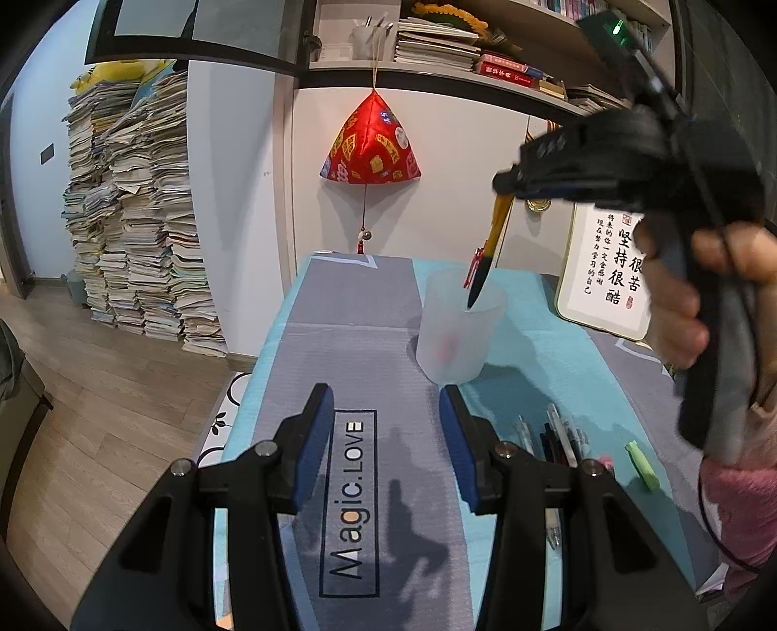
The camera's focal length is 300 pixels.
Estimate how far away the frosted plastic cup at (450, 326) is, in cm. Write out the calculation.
Real size: about 6.7 cm
Endpoints: (421, 322), (493, 333)
Size in the image = sqrt((493 - 421)^2 + (333 - 322)^2) = 73 px
Depth = focal length * real size / size in the image = 300 * 6.7 / 73 = 27.5 cm
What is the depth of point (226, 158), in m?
0.514
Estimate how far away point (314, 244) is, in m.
0.715
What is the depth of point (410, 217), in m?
0.669
